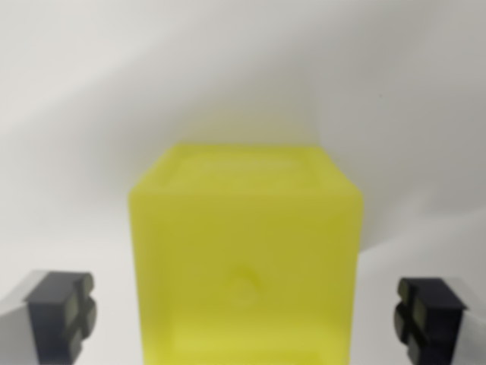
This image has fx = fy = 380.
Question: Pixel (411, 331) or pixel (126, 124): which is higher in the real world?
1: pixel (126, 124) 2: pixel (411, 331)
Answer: 2: pixel (411, 331)

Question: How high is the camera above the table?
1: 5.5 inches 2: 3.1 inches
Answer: 1: 5.5 inches

